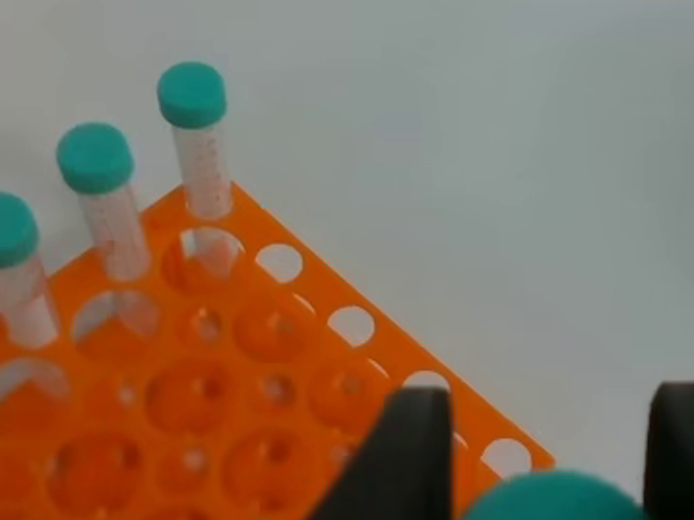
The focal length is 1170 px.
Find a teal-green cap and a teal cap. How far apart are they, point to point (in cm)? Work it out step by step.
Teal-green cap: pixel (190, 88), depth ≈ 35.9 cm
Teal cap: pixel (92, 152), depth ≈ 34.5 cm
Gap in the image plane ≈ 3.2 cm
Depth gap = 35.9 - 34.5 = 1.4 cm
Total distance = √(gap in the image plane² + depth gap²) = √(3.2² + 1.4²) = 3.5 cm
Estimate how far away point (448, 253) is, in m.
0.460
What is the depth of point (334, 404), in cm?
39.2
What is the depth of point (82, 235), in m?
0.445
